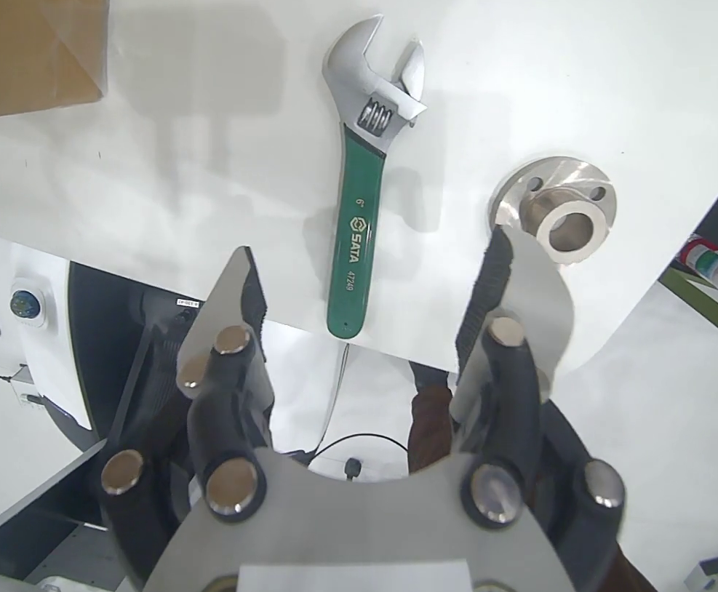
Question: Give the depth of the white table at <575, 24> relative to the camera.
1. 0.116 m
2. 0.232 m
Answer: 1. 0.116 m

Question: Compute the norm of the vector from the white table at <575, 24> to point <508, 258>.
1. 0.104 m
2. 0.217 m
3. 0.450 m
Answer: 1. 0.104 m

Question: closer one? point <345, 278> / point <385, 25>
1. point <345, 278>
2. point <385, 25>
Answer: 2. point <385, 25>

Question: Which one's further back, point <565, 476> or point <457, 46>?
1. point <565, 476>
2. point <457, 46>
Answer: 2. point <457, 46>

Question: how far point <48, 237> from point <457, 46>
1. 0.232 m
2. 0.135 m
Answer: 1. 0.232 m

Question: Need depth of point <434, 54> from the camera.
1. 0.127 m
2. 0.272 m
3. 0.059 m
4. 0.028 m
Answer: 1. 0.127 m

Question: What depth does the camera see point <48, 237> at?
1. 0.189 m
2. 0.338 m
Answer: 1. 0.189 m

